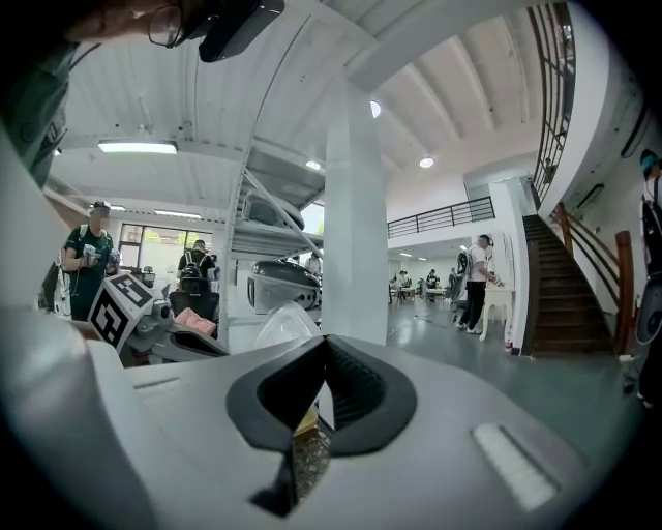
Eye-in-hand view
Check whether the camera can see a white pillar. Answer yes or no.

Yes

